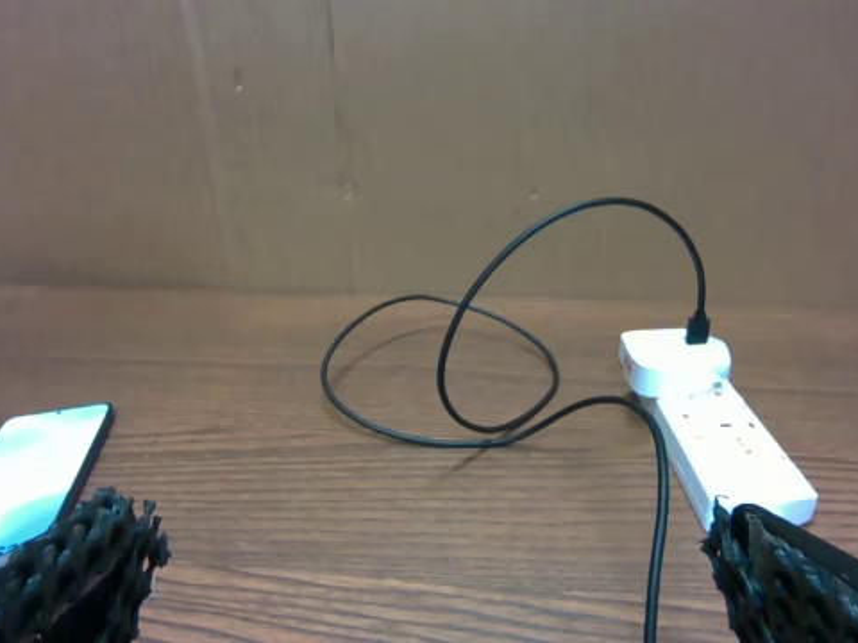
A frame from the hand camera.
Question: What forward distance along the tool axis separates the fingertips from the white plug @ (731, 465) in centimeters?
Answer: 20.6 cm forward.

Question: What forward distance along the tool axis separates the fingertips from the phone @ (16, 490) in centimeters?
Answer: 20.7 cm forward.

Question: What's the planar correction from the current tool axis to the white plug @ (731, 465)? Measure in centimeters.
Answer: You'd move 17.0 cm right and 15.1 cm down.

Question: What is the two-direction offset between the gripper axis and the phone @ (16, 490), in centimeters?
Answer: It's 26.7 cm left and 17.4 cm down in the gripper's frame.

